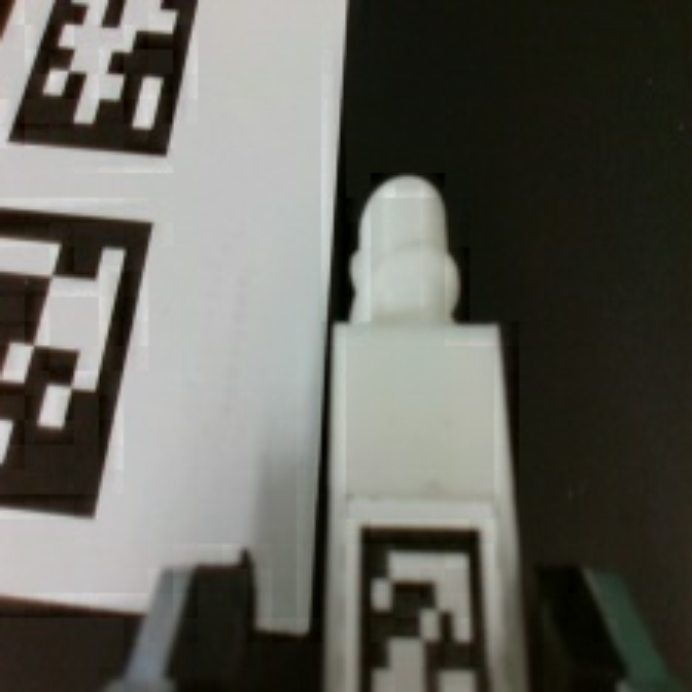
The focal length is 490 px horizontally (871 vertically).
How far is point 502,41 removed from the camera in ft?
0.519

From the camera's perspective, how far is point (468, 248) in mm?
133

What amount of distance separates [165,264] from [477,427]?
0.092 m

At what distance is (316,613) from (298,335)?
1.56 inches

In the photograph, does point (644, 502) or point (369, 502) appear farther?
point (644, 502)

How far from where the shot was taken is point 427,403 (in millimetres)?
73

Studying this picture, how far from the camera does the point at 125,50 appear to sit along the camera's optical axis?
0.156m

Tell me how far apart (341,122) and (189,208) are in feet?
0.152

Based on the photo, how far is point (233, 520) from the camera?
0.109 meters

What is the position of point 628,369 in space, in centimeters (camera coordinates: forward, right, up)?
(12.2, 6.9, -0.4)

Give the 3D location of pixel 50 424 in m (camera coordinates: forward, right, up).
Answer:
(0.117, -0.071, -0.011)

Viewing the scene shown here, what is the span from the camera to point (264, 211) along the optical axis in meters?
0.136

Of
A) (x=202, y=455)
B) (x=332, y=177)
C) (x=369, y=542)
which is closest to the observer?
(x=369, y=542)

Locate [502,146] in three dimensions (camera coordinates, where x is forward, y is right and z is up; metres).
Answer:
(0.144, 0.045, 0.032)

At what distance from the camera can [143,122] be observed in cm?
14.7

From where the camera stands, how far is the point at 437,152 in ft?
0.471

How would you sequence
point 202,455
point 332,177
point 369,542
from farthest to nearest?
point 332,177, point 202,455, point 369,542

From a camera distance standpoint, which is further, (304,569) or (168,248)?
(168,248)

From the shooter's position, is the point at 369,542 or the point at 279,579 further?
the point at 279,579

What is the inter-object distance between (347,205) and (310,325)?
2.5 centimetres

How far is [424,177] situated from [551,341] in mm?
43

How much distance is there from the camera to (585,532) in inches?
4.31

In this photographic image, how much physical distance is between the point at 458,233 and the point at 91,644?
0.104m
